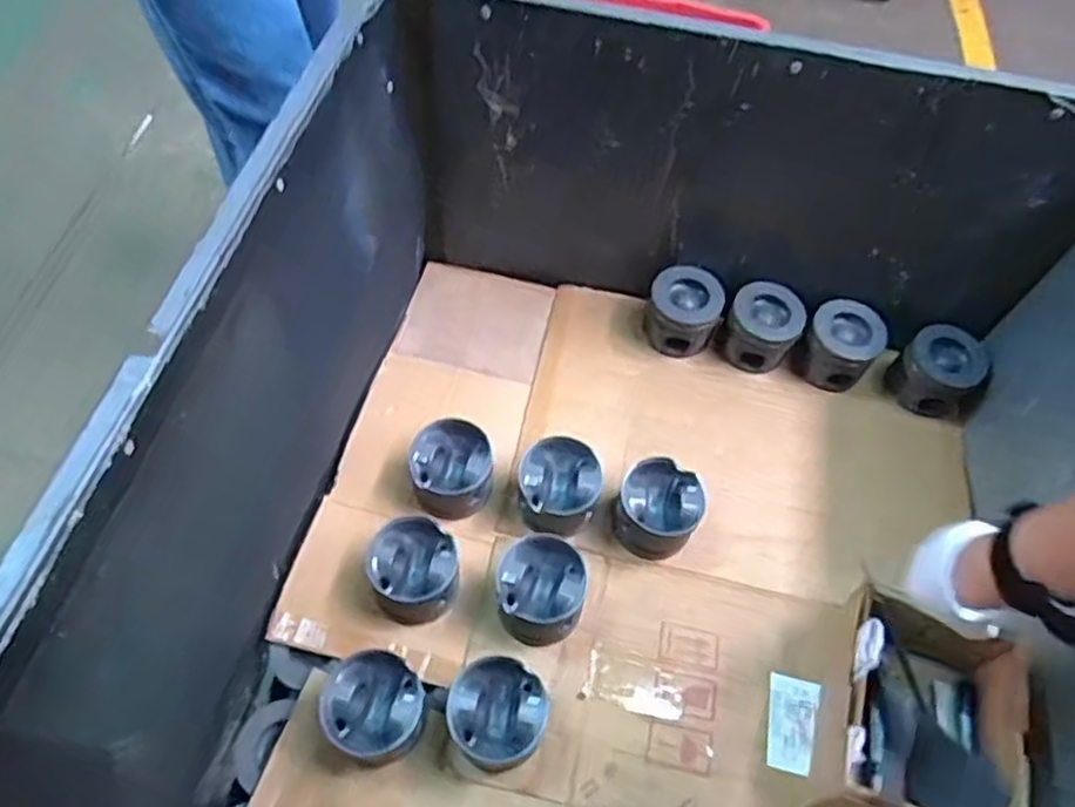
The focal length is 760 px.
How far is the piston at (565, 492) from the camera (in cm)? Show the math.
Endpoints: (559, 435), (560, 535)
True size ≈ 10.8 cm
Apparent size = sqrt((560 - 559)^2 + (535 - 435)^2) = 100 px
Depth = focal length * true size / apparent size = 760 * 10.8 / 100 = 82.1 cm
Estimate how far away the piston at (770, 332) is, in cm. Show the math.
Endpoints: (764, 280), (764, 373)
True size ≈ 11.5 cm
Apparent size = 373 - 280 = 93 px
Depth = focal length * true size / apparent size = 760 * 11.5 / 93 = 94.0 cm
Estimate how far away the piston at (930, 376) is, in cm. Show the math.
Endpoints: (968, 333), (905, 409)
True size ≈ 12.1 cm
Apparent size = sqrt((968 - 905)^2 + (409 - 333)^2) = 99 px
Depth = focal length * true size / apparent size = 760 * 12.1 / 99 = 92.9 cm
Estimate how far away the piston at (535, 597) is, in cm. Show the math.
Endpoints: (539, 534), (539, 647)
True size ≈ 11.3 cm
Apparent size = 647 - 534 = 113 px
Depth = focal length * true size / apparent size = 760 * 11.3 / 113 = 76.0 cm
